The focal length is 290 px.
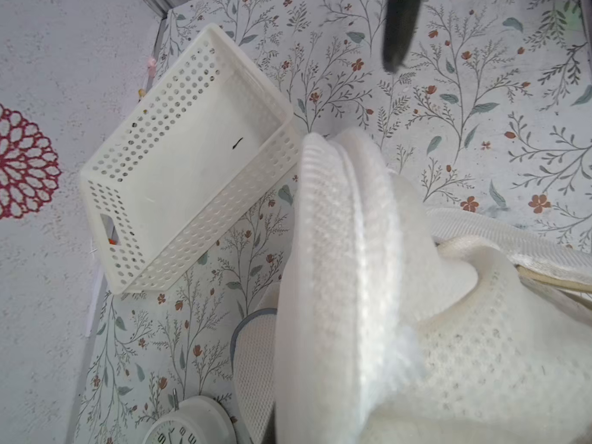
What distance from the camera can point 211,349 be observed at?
40.9 centimetres

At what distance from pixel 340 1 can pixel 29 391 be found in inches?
30.71

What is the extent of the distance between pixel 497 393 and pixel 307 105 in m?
0.43

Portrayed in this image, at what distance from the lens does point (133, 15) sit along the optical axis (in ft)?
2.19

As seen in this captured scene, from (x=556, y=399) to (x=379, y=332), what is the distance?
8.1 cm

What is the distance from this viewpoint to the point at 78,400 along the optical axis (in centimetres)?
48.3

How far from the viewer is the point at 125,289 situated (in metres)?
0.41

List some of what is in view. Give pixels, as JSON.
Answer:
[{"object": "mesh", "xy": [496, 368]}]

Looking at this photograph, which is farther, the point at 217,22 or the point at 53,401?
the point at 217,22

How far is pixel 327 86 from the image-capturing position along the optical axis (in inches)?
17.53

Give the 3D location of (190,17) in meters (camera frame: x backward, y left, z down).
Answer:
(-0.639, 0.222, -0.407)

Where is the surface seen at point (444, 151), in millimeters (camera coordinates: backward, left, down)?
(-348, -181, -80)

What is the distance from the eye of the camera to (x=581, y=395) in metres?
0.09

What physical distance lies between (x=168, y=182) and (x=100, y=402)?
1.145 ft

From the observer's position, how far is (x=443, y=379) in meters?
0.08

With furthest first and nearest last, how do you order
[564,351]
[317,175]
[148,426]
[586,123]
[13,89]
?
[13,89]
[148,426]
[586,123]
[564,351]
[317,175]

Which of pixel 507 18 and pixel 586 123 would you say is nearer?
pixel 586 123

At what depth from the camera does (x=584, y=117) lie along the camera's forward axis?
299mm
